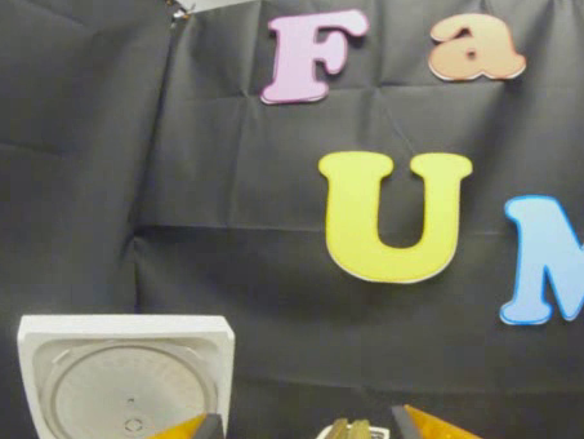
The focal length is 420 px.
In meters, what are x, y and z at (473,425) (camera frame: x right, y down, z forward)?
(0.418, 0.533, 0.767)

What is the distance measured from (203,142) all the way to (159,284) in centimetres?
46.1

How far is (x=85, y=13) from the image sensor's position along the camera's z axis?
910mm

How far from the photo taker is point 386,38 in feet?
3.264

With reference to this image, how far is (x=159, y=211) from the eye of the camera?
1.110m

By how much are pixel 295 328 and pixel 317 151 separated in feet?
1.605

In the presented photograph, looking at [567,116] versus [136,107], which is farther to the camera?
[136,107]

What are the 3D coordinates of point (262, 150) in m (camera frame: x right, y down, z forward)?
(-0.077, -0.203, 1.047)

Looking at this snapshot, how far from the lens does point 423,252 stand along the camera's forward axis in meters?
0.869

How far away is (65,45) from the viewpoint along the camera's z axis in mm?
866

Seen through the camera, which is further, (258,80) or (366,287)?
(258,80)

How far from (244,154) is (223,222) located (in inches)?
8.27

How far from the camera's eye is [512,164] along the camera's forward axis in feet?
2.720

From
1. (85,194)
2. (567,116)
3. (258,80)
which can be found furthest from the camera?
(258,80)

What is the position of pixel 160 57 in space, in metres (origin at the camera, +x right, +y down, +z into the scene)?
(-0.425, -0.597, 1.189)

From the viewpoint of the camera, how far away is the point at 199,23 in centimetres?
121.6

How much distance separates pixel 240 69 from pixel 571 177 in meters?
0.939

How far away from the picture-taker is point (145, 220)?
1124 millimetres

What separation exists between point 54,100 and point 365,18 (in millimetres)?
862

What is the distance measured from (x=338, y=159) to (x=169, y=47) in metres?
0.770

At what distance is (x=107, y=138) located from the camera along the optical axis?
101.2cm

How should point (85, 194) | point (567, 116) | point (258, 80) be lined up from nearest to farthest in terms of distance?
point (567, 116) < point (85, 194) < point (258, 80)
